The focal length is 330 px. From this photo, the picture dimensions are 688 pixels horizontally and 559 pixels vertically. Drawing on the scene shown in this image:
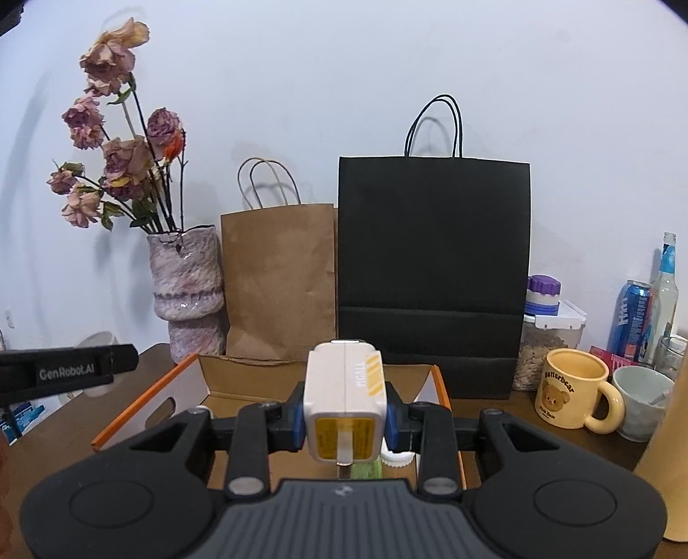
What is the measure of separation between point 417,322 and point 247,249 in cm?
29.3

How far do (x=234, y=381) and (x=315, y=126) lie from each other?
1.378ft

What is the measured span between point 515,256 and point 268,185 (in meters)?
0.410

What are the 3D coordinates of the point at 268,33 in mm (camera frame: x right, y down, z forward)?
(-140, -470, 484)

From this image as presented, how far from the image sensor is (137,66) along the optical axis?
54.5cm

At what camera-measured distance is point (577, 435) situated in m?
0.307

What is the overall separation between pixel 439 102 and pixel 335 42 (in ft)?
0.689

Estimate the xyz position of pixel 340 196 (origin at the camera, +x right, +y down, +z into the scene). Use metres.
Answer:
(-0.005, -0.108, 0.423)

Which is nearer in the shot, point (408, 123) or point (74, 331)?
point (408, 123)

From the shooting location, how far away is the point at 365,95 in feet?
1.590

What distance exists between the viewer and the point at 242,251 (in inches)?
20.89

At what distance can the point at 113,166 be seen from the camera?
36.9 cm

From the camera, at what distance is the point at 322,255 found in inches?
19.49

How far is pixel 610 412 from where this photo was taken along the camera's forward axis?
0.913ft

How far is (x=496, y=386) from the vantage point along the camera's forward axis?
41.4 centimetres

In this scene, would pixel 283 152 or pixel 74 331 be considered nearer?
pixel 283 152

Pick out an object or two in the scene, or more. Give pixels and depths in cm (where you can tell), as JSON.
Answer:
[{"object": "can", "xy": [632, 319]}, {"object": "grey cup", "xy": [642, 398]}, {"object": "yellow mug", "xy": [574, 390], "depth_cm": 31.4}, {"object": "jar", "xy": [548, 341], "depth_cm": 39.8}, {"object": "white cap", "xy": [398, 458]}, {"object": "bottle", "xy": [666, 293]}]

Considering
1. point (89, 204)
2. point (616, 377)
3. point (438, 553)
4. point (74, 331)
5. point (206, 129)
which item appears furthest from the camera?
point (74, 331)
